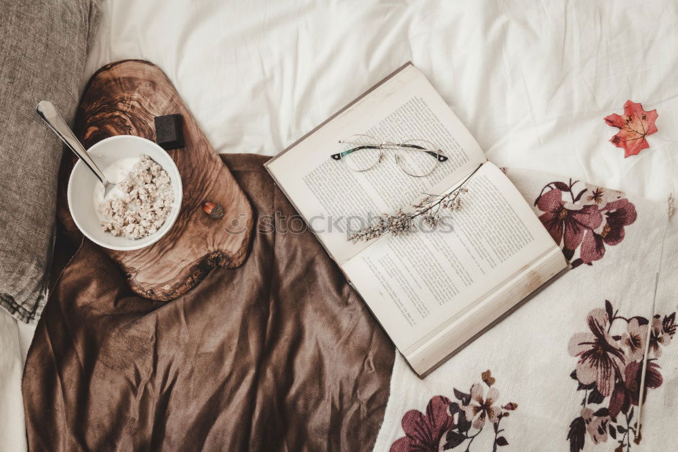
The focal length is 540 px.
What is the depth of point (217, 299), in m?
0.633
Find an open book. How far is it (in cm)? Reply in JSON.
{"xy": [423, 261], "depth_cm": 62.9}
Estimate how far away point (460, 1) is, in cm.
67.4
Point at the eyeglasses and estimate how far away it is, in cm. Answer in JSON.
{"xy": [375, 153], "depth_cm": 65.2}
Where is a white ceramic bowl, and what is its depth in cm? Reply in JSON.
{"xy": [89, 182], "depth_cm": 62.0}
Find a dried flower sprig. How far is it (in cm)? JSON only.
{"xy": [409, 218], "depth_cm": 63.2}
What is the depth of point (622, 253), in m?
0.633
